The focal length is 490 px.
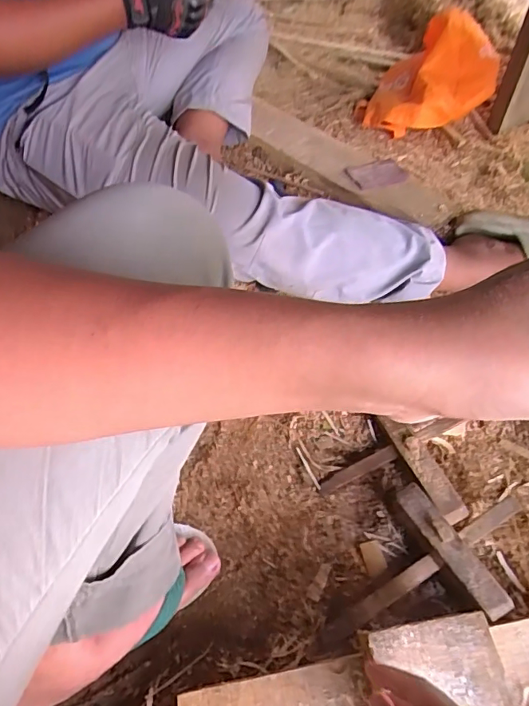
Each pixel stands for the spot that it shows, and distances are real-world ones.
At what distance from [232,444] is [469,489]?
305 millimetres

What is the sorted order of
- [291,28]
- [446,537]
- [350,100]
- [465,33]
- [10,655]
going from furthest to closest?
[291,28]
[350,100]
[465,33]
[446,537]
[10,655]

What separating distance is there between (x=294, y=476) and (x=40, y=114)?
0.64m

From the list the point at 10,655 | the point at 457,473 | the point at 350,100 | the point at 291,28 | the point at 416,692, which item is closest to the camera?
the point at 10,655

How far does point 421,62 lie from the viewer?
3.492 ft

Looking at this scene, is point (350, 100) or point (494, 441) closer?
point (494, 441)

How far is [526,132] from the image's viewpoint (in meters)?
1.07

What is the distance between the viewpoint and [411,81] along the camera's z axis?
3.606 feet

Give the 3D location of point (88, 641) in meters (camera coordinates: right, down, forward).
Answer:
(-0.160, 0.262, 0.443)

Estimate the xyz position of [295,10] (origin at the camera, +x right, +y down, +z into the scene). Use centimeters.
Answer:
(8.6, -94.9, 136.5)

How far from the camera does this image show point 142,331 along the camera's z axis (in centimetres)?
19.9

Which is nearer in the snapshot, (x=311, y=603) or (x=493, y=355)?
(x=493, y=355)

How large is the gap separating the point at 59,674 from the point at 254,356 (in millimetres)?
413

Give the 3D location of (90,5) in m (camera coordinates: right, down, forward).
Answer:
(-0.225, -0.448, 0.625)

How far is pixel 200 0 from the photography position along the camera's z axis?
648 mm

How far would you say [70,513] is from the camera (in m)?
0.27

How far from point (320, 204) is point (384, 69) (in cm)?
77.0

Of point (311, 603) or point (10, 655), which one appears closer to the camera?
point (10, 655)

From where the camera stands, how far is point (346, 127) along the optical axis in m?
1.13

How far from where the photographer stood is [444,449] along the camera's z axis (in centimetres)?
65.6

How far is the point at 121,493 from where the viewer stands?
11.43 inches

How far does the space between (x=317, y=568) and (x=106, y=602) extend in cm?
25.8

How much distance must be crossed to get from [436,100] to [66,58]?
2.455 ft
